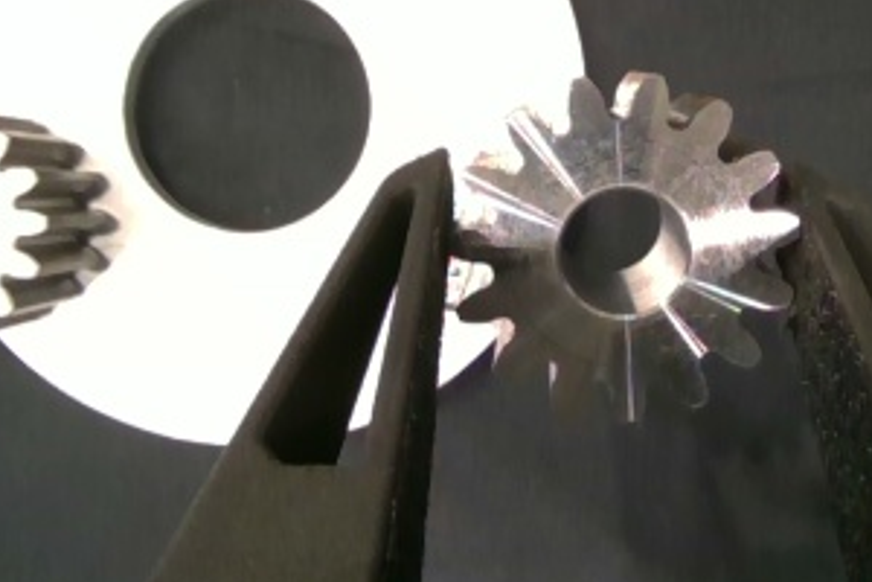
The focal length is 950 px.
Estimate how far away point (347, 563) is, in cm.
6.8
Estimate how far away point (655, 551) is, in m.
0.206
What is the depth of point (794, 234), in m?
0.109
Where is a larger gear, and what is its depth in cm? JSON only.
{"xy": [576, 257], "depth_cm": 11.6}
